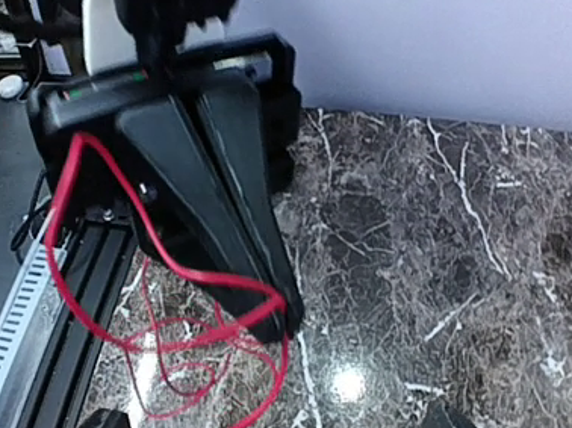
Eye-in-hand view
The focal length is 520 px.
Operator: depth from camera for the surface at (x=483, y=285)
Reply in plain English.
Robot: From where the picture was taken, the surface at (x=483, y=285) is about 54.3 cm away.
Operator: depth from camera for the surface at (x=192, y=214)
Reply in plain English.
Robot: From where the picture was taken, the surface at (x=192, y=214) is about 14.7 cm away.
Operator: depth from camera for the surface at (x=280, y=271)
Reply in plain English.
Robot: From where the picture was taken, the surface at (x=280, y=271) is about 14.4 cm away.
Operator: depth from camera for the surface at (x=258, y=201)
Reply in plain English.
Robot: From where the picture was taken, the surface at (x=258, y=201) is about 15.0 cm away.
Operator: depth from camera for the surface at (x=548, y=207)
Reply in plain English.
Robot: From where the picture was taken, the surface at (x=548, y=207) is about 61.9 cm away.
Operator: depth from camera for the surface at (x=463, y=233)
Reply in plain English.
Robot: From where the picture was taken, the surface at (x=463, y=233) is about 59.3 cm away.
